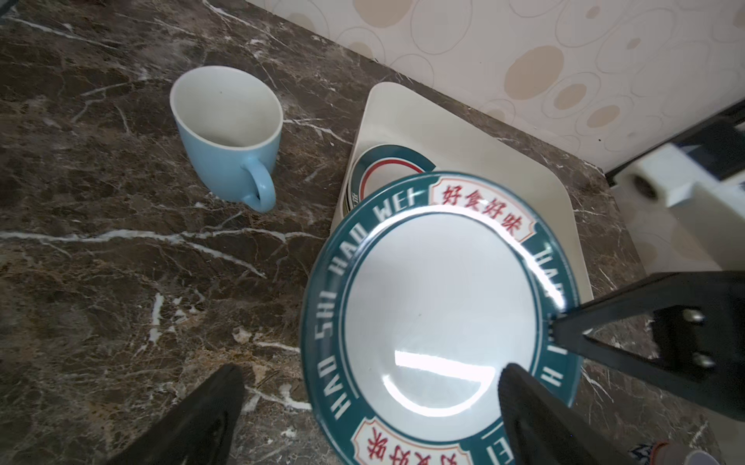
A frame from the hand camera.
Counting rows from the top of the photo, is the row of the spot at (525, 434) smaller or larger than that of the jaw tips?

larger

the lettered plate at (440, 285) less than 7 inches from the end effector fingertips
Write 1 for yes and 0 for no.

1

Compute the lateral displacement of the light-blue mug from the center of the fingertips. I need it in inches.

left 5.4

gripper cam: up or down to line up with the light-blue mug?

up

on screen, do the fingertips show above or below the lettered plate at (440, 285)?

below

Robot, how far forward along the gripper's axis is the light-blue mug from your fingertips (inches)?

8.7

